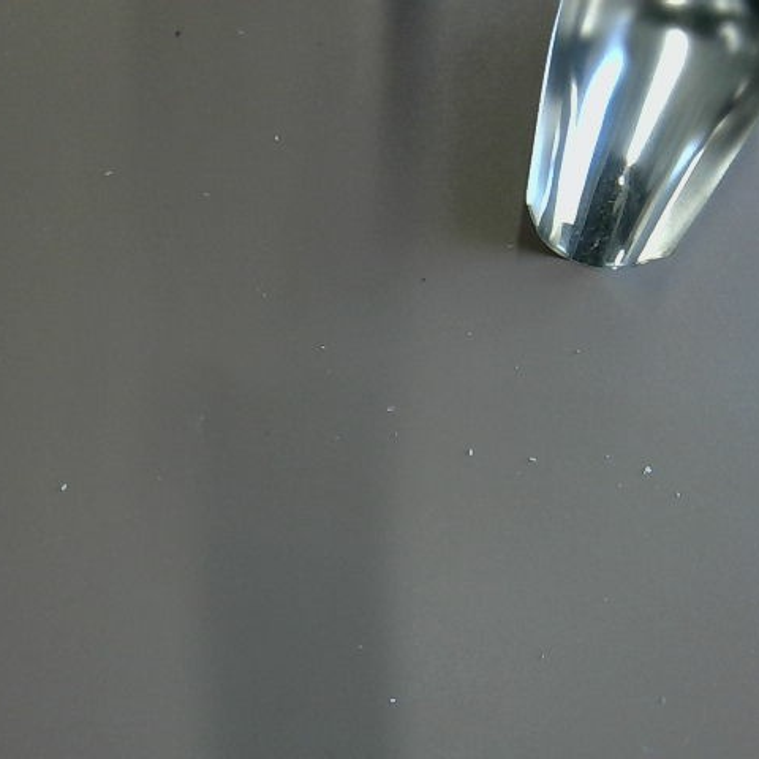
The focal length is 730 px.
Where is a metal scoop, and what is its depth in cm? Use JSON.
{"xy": [660, 86], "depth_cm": 31.5}
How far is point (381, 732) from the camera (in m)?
0.346
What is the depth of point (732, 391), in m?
0.333
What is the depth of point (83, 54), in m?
0.353
